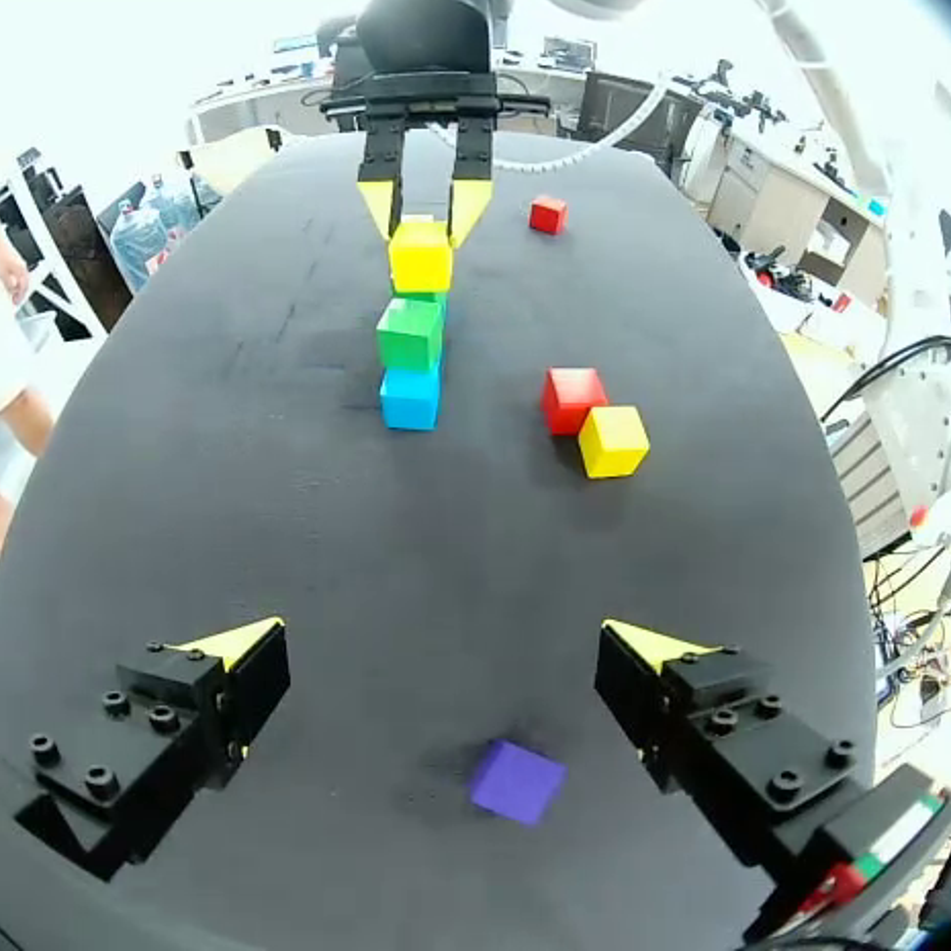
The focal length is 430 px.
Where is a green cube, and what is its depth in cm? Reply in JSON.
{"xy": [410, 332], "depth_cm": 22.3}
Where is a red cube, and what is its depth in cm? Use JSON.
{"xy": [573, 389], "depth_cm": 24.1}
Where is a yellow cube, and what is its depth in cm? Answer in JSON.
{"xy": [614, 440], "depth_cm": 22.2}
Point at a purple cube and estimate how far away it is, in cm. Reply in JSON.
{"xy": [514, 786], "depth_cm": 13.8}
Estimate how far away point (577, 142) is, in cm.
59.4
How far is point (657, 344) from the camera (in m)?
0.306
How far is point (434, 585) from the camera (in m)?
0.214
